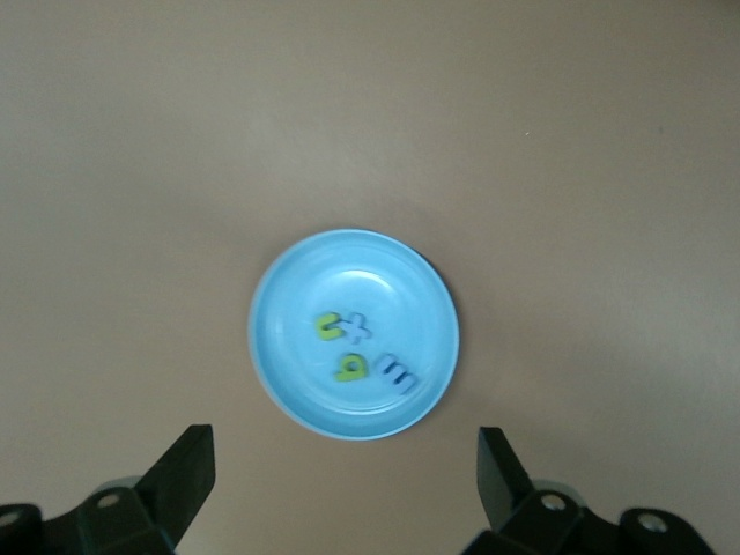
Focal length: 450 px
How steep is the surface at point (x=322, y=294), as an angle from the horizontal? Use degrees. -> 1 degree
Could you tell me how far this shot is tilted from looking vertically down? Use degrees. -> 11 degrees
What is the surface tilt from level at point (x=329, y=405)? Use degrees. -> 20 degrees
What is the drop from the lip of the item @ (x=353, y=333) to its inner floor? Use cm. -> 2.0 cm
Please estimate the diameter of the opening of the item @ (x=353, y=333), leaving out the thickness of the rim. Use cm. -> 19.2 cm
